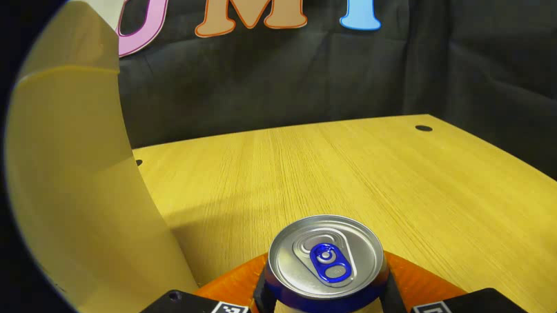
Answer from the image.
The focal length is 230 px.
### Depth-wise, which is further back, the light wooden table near column 371, row 182 or the spot at column 169, row 98?
the spot at column 169, row 98

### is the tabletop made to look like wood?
yes, it has a wood grain

### Depth ordering question: the spot at column 337, row 312 in front of the spot at column 431, row 194 relative to the camera?
yep

### What's the camera depth reading for the spot at column 415, row 84? No need to be exact.
600 millimetres

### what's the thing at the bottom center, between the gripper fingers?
a drink can

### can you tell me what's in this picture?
a gripper with orange and black fingers is around a drink can with a blue pull tab over a light wooden table, with a big curved cream-colored object on the left and colorful letters on a dark cloth behind.

### Estimate the distance from the camera to the spot at column 239, row 65. No need to be exact.
572 millimetres

